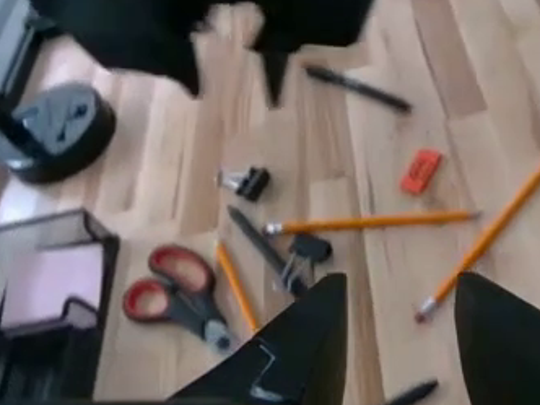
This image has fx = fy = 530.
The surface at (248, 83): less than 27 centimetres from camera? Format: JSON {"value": false}
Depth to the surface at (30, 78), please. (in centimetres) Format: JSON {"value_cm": 75.1}
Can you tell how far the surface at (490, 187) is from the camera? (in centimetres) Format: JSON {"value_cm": 43.1}
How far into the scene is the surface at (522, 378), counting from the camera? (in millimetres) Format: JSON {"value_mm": 67}
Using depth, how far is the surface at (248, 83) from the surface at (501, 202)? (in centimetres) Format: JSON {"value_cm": 31.8}
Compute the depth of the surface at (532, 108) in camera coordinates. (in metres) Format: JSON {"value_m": 0.462}
